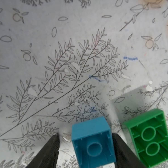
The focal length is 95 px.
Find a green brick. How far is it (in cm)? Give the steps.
Location: (149, 135)
Opposite edges: (134, 146), (167, 130)
Size in pixels = sqrt((167 - 134)^2 + (146 - 130)^2) = 37 px
Physical size: about 3.2 cm
Depth = focal length * physical size / size in pixels = 95 * 3.2 / 37 = 8.2 cm
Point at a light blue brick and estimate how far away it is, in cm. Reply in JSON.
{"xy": [92, 139], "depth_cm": 7.9}
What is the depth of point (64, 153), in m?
0.100
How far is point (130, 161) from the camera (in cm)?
6.0
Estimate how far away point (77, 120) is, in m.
0.094
